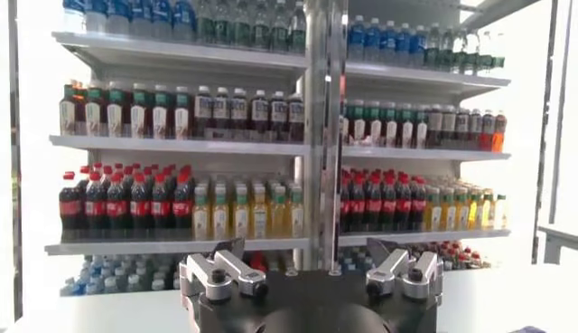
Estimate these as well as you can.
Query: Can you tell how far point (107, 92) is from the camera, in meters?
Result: 1.02 metres
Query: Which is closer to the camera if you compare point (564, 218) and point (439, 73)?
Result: point (439, 73)
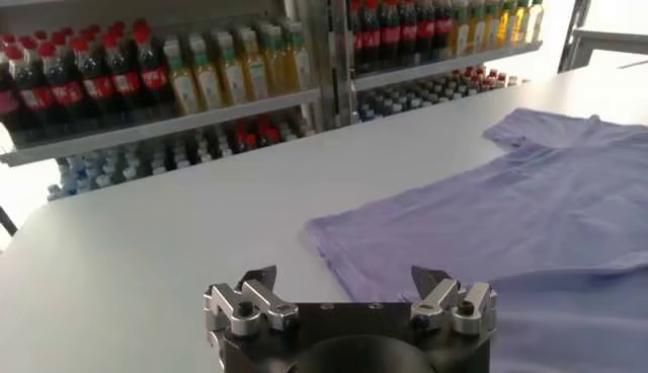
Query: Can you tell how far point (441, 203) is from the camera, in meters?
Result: 0.40 metres
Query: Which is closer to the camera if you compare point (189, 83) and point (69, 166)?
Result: point (189, 83)
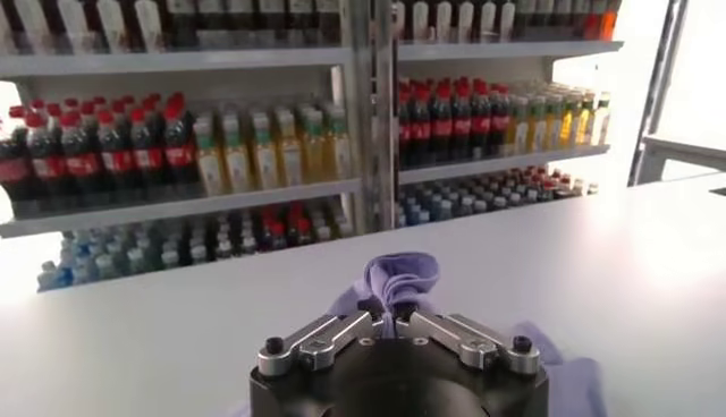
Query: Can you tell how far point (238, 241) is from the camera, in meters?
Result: 1.12 metres
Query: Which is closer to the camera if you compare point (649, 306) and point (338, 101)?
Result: point (649, 306)
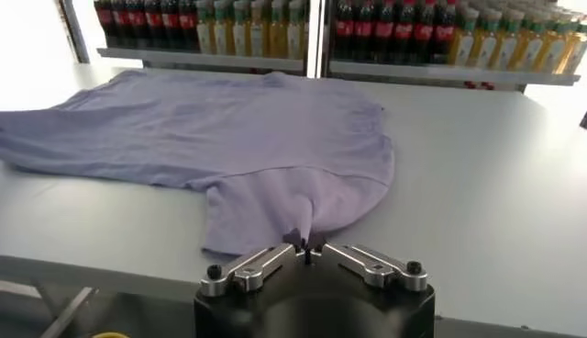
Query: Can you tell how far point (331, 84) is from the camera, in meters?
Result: 0.67 metres
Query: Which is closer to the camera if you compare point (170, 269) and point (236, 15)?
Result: point (170, 269)
